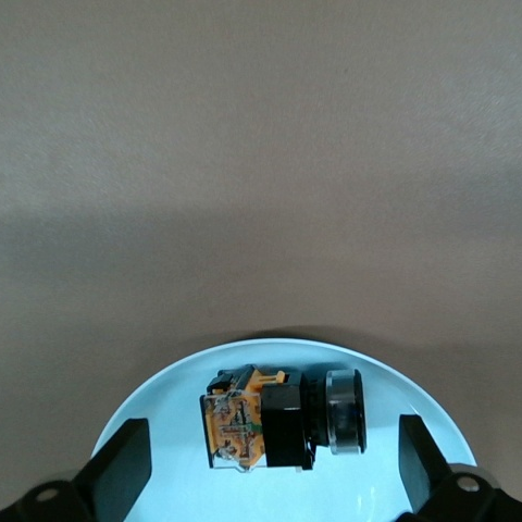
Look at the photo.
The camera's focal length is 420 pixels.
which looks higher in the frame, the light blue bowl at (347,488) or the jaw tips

The jaw tips

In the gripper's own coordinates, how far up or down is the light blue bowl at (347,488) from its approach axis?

Down: 2.0 inches

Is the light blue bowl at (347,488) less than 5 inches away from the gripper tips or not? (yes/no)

Yes

